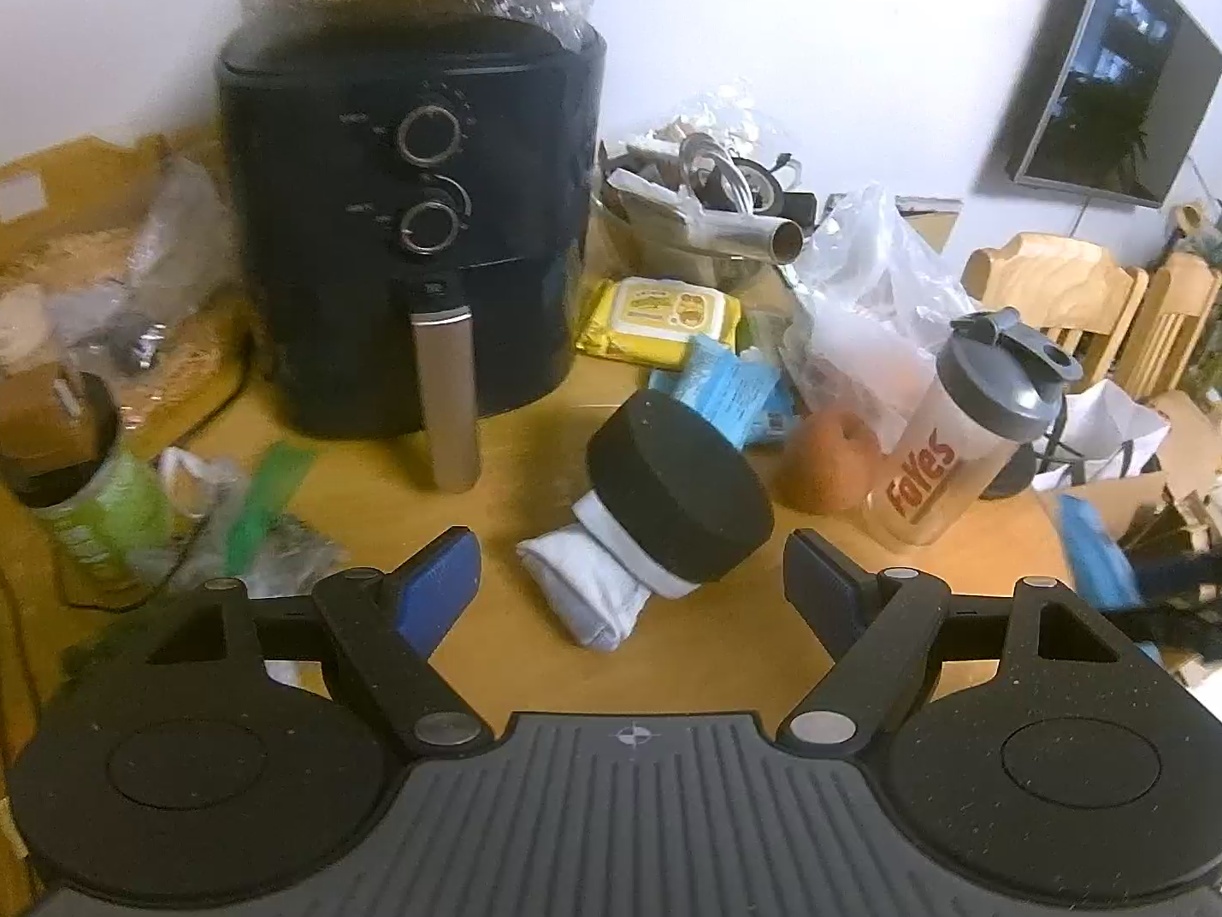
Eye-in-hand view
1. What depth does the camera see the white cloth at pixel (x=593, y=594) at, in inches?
13.5 inches
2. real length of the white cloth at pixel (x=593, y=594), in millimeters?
76 millimeters
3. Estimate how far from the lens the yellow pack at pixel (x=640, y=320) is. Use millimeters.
534 millimeters
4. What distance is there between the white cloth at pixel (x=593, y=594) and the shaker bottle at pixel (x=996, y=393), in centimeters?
26.1 centimeters
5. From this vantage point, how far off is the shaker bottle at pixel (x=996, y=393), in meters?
0.331 meters
